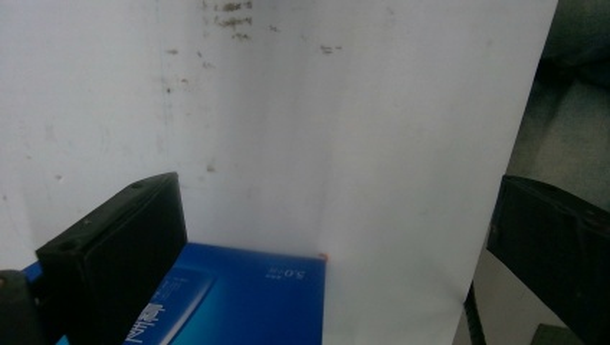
The camera's distance to point column 474, row 250 comes out to 28.6 centimeters.
From the lens, point column 399, row 75 is about 24.5 centimeters away.
Taking depth into account, point column 207, row 157 and point column 474, row 250 are 25.8 centimeters apart.
Point column 258, row 214 lies at a distance from point column 462, row 329 of about 24.1 centimeters.
Point column 207, row 157 sits 28.1 centimeters from the camera.
The distance from point column 30, row 232 to point column 583, row 135 is 60.1 centimeters.
